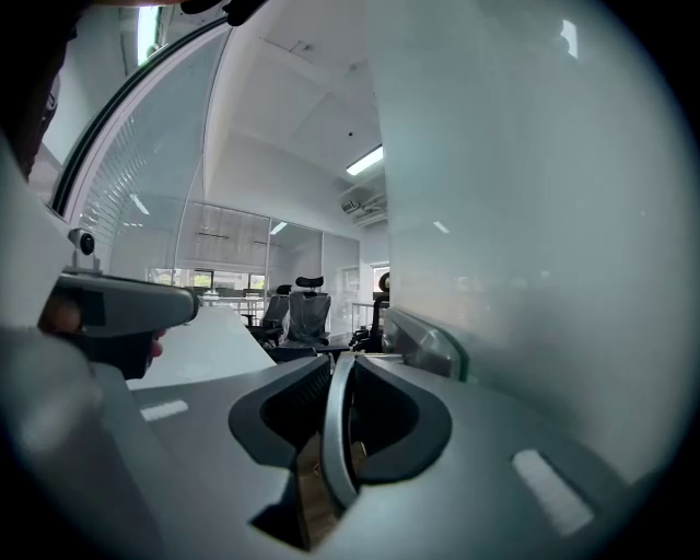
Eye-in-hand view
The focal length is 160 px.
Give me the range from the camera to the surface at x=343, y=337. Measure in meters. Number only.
4.121
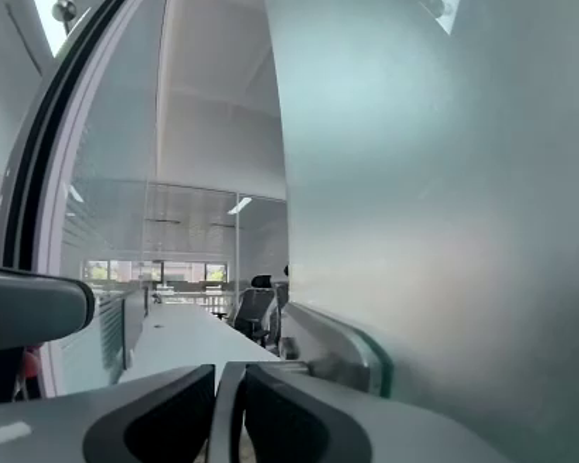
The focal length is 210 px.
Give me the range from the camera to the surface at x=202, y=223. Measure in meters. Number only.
3.185
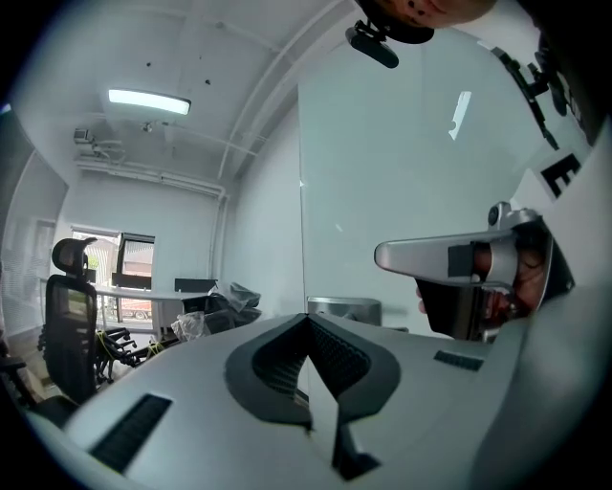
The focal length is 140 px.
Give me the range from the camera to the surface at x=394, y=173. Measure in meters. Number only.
0.281
